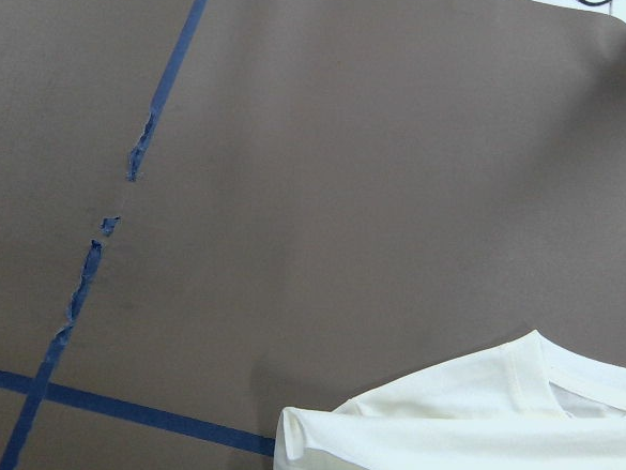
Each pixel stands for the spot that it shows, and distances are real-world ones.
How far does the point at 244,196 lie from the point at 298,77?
0.354ft

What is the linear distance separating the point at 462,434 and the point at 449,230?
0.443 feet

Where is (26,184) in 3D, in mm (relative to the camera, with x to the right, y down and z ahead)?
(-194, -34, 340)

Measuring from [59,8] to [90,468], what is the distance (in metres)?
0.335

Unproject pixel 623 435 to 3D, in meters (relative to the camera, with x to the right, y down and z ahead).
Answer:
(0.196, 0.127, 0.308)

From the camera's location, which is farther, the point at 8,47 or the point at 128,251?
the point at 8,47

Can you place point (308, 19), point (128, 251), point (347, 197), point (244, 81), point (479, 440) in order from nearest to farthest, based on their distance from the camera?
point (479, 440), point (128, 251), point (347, 197), point (244, 81), point (308, 19)

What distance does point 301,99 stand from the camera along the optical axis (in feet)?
1.247

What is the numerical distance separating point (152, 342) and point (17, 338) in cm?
8.1

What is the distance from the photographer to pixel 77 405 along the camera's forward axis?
29.5cm

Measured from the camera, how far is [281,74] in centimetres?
38.6

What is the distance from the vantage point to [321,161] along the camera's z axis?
14.31 inches

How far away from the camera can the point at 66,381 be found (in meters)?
0.299

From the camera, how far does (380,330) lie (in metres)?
0.324

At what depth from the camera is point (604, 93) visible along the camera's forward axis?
405 mm

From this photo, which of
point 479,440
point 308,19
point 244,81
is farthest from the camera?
point 308,19

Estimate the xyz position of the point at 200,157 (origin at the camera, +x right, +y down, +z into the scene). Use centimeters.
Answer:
(-8.0, -5.5, 35.7)

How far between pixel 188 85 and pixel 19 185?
0.137 m

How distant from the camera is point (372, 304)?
32.9 cm

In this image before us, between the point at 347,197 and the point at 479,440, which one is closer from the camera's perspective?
the point at 479,440

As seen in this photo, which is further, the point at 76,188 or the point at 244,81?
the point at 244,81

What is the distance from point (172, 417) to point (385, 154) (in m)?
0.229

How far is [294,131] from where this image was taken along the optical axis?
1.214ft
